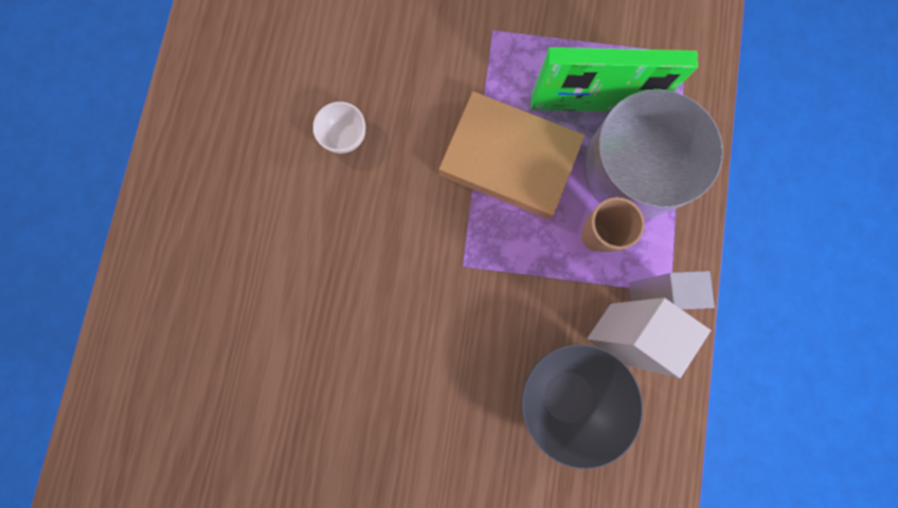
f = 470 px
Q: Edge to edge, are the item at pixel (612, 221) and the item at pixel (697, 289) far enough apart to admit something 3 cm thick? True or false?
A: True
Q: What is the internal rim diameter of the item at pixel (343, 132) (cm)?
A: 8 cm
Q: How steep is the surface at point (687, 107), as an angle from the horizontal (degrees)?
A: 89°
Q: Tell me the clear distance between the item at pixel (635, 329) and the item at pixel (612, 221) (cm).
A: 8 cm
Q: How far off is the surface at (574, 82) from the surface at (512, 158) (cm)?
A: 15 cm
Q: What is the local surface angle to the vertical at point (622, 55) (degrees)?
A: 90°
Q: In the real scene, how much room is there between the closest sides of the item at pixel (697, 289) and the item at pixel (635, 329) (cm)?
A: 1 cm
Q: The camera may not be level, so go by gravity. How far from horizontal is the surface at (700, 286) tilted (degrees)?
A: 0°
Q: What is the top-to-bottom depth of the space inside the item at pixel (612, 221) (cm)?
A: 11 cm
